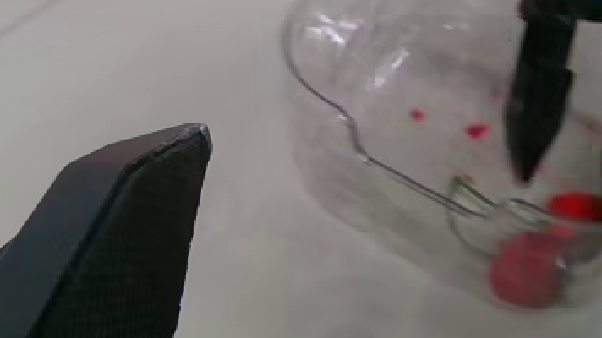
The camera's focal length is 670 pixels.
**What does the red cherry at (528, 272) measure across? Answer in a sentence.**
I'd say 2.5 cm.

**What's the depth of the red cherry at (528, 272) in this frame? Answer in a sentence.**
It's about 23.7 cm away.

